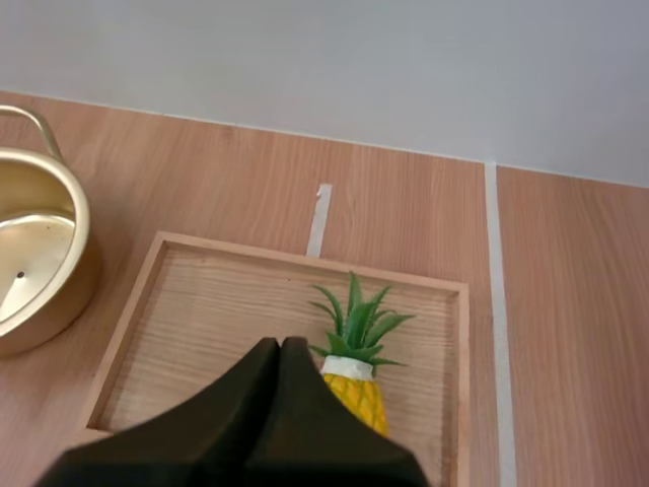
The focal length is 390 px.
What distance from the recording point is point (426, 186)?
1.274ft

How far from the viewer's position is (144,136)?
402 mm

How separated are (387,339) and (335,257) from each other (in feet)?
0.279

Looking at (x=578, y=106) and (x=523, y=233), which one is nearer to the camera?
(x=578, y=106)

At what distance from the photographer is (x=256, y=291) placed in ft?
1.049

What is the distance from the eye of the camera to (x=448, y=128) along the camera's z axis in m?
0.372

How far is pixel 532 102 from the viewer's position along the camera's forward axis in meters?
0.331

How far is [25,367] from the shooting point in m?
0.292

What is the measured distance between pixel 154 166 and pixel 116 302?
0.461ft

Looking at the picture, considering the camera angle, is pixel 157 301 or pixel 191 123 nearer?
pixel 157 301

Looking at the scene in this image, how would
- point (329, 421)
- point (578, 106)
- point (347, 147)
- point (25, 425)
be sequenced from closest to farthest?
point (329, 421)
point (25, 425)
point (578, 106)
point (347, 147)

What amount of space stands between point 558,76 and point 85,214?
0.370 meters

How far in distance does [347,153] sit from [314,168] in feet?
0.128

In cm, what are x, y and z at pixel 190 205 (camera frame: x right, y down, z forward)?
(-12.7, -3.9, 36.6)

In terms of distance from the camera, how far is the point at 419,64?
315 mm

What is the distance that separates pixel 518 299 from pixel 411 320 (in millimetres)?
101

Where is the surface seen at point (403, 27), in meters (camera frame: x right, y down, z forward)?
(0.056, -0.163, 0.290)

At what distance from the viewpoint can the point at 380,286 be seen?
32.6cm

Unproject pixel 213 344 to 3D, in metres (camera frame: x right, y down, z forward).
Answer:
(-0.086, 0.074, 0.299)

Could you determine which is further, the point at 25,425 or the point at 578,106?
the point at 578,106

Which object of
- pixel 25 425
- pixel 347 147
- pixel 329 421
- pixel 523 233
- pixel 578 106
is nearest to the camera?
pixel 329 421

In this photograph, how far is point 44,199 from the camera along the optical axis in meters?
0.332

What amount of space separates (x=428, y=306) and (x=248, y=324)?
145 mm
